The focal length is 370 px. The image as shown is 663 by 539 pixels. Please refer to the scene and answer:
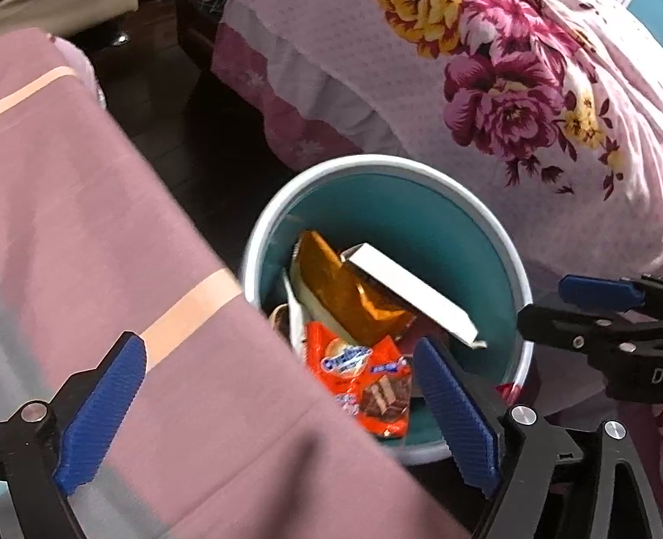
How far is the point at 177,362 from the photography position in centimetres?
14.5

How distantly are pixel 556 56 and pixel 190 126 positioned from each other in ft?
2.696

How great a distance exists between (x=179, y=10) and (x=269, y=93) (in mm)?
412

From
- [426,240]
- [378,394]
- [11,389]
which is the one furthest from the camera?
[426,240]

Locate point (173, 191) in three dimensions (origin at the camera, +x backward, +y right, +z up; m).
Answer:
(-0.746, -0.346, 0.171)

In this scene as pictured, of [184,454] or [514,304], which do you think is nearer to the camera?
[184,454]

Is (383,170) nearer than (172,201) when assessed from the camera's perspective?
No

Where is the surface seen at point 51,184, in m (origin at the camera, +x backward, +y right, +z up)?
(-0.155, -0.151, 0.044)

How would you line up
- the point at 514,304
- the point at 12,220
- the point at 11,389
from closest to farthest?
the point at 11,389
the point at 12,220
the point at 514,304

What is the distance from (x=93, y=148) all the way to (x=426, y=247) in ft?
0.995

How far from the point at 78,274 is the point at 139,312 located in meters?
0.037

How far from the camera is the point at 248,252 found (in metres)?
0.230

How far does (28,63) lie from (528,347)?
454 mm

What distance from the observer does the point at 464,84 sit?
0.303 metres

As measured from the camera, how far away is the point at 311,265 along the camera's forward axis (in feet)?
1.105

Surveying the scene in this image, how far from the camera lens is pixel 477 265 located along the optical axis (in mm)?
326

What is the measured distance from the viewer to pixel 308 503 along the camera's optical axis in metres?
0.137

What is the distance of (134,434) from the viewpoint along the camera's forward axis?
12.7 cm

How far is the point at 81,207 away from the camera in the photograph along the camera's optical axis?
0.157 meters

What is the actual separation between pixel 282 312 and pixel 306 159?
1.029ft

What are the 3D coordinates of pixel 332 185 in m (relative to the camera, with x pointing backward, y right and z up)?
(-0.289, 0.001, 0.066)

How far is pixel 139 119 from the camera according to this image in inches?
31.17

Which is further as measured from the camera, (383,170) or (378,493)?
(383,170)
